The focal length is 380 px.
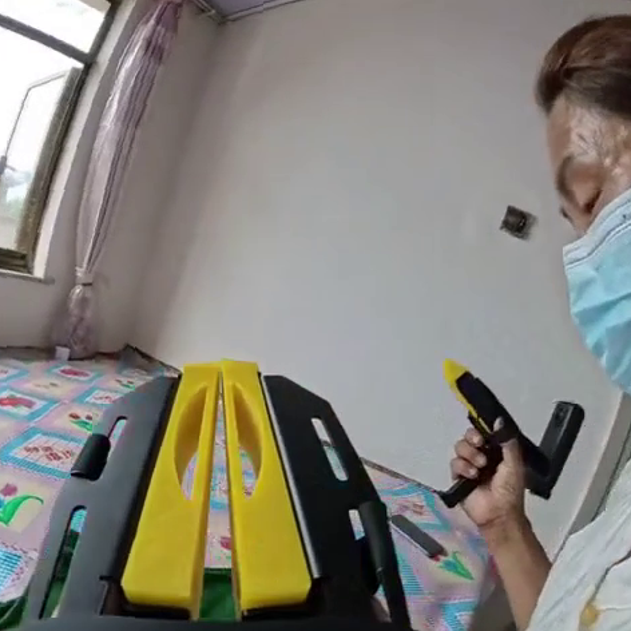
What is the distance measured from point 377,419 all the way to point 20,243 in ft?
7.446

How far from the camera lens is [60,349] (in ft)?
5.783

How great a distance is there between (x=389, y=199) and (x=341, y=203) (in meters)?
0.220

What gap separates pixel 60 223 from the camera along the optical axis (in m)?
1.855

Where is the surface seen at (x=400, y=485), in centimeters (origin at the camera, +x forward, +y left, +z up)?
(138.3, -35.7, -64.5)

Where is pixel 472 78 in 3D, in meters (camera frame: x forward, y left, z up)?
(1.524, -0.762, 1.082)

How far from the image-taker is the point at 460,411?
4.532 ft

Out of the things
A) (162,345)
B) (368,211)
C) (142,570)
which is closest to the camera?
(142,570)

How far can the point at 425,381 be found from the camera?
57.12 inches

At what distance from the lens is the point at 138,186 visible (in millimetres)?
2150

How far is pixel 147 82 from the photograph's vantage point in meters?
1.985

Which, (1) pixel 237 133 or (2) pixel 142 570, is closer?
(2) pixel 142 570

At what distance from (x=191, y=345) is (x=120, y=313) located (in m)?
0.654

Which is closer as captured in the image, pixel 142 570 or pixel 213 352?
pixel 142 570

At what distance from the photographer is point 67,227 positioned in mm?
1899

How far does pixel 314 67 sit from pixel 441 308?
57.13 inches

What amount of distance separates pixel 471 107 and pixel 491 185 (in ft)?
1.275

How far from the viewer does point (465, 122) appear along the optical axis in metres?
1.517

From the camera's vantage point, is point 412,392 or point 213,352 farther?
point 213,352

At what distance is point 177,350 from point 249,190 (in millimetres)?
966

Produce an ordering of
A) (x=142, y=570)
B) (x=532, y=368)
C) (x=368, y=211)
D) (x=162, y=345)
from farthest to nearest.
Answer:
(x=162, y=345), (x=368, y=211), (x=532, y=368), (x=142, y=570)

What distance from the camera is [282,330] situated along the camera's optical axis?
5.707 feet

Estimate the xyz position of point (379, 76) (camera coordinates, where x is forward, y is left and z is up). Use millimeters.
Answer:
(1714, -365, 1177)
